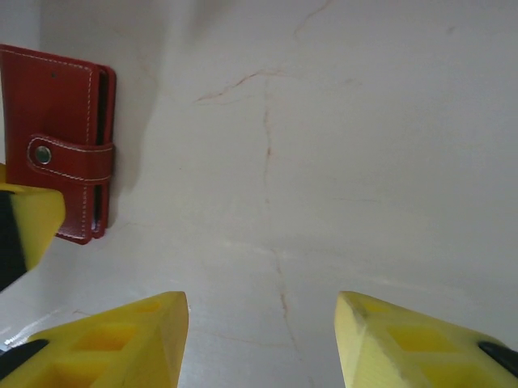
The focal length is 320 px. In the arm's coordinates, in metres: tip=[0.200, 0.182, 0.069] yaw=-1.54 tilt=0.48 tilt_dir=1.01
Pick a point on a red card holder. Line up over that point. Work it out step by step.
Red card holder: pixel (58, 97)
Going straight down, the gripper lands at: (311, 245)
Offset right in the picture ≈ -0.133 m
Offset up in the picture ≈ 0.068 m
Picture right, in the arm's axes = (cos(yaw), sin(yaw)) = (cos(-1.54), sin(-1.54)) = (0.031, -1.000)
Picture up, in the arm's axes = (-sin(yaw), cos(yaw)) = (1.000, 0.031)
Move = offset right × picture right + offset up × picture up = -0.133 × (0.031, -1.000) + 0.068 × (1.000, 0.031) = (0.064, 0.135) m
New position = tip + move = (0.200, 0.182) + (0.064, 0.135) = (0.264, 0.317) m
Distance to move = √(0.064² + 0.135²) = 0.149 m
Lined up before moving (within 0.02 m)? 0.149 ≥ 0.02, so no
